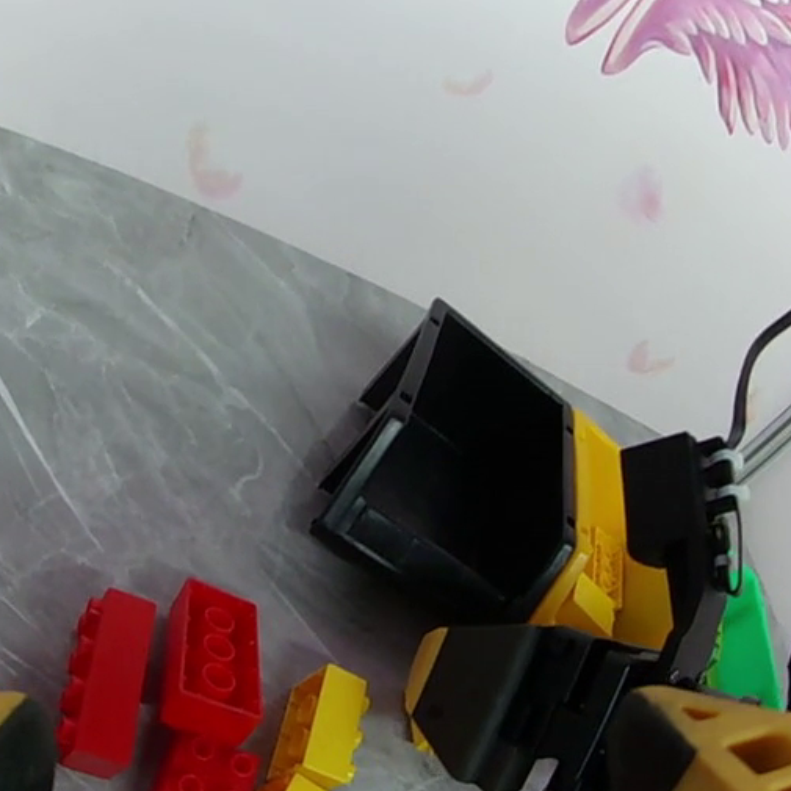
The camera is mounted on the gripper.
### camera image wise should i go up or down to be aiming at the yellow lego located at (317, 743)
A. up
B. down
B. down

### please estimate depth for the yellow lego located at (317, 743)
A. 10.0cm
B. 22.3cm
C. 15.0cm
B. 22.3cm

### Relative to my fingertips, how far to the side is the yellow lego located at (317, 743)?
left by 0.8cm

